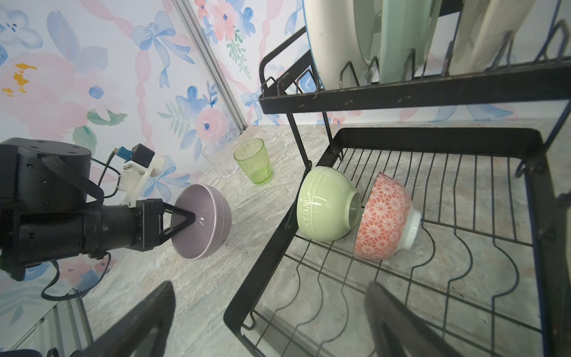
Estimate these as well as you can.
From the camera's view, the hand is located, with respect to the pink-patterned bowl at (391, 220), on the left.
Relative to the pink-patterned bowl at (391, 220), the pale green ceramic bowl at (330, 200) is, in the camera's directions, 5.6 cm left, 1.6 cm up and 4.7 cm forward.
